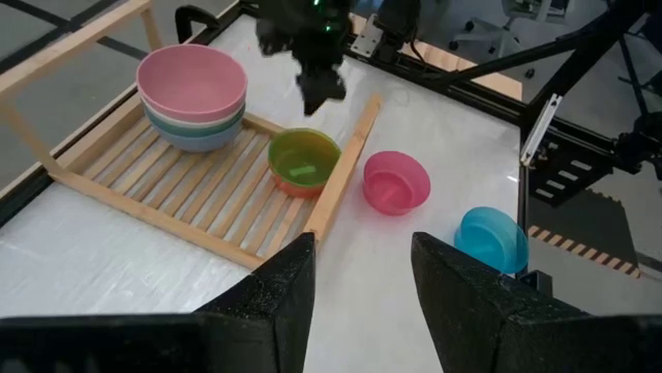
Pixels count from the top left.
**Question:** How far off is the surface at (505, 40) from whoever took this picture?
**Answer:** 272cm

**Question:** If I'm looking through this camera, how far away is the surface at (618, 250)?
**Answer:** 193cm

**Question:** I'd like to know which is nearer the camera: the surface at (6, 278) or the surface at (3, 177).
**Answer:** the surface at (6, 278)

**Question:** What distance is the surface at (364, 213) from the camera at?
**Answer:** 58cm

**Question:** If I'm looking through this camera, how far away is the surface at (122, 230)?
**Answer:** 47cm

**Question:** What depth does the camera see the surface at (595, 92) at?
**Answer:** 304cm

